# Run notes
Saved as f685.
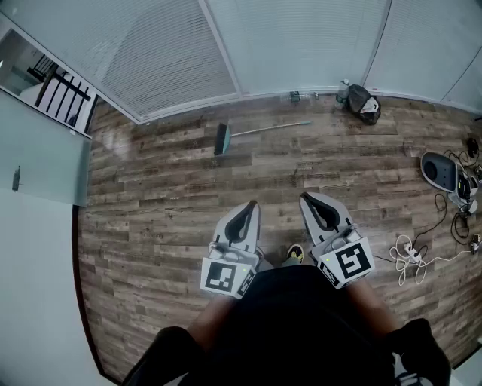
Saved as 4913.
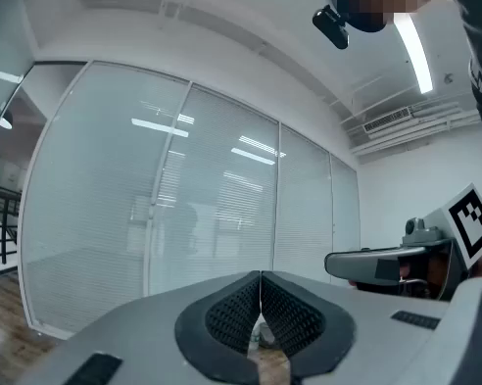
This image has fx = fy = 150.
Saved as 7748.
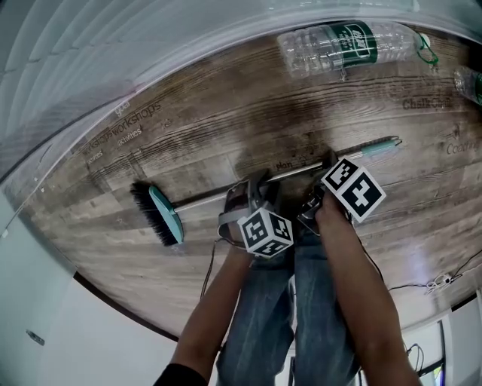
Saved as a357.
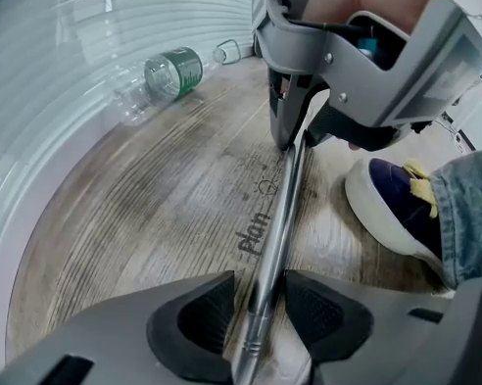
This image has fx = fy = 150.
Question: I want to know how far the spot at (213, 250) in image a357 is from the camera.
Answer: I'd estimate 12 centimeters.

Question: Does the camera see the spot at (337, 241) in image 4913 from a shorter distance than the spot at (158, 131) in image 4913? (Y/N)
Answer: N.

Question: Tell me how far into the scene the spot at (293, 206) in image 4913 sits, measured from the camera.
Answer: About 161 centimeters from the camera.

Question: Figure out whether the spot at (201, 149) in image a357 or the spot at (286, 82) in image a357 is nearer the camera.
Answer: The spot at (286, 82) in image a357, by the look of it.

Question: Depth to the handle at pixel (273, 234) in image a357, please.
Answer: Roughly 12 centimeters.

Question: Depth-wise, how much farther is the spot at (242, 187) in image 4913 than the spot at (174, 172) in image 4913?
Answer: Approximately 24 centimeters.

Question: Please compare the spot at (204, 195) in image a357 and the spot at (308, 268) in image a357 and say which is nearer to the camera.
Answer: The spot at (308, 268) in image a357 is nearer the lens.

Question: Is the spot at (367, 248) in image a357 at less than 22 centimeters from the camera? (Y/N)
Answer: Y.

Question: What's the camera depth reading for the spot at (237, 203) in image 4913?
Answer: The spot at (237, 203) in image 4913 sits about 133 centimeters away.

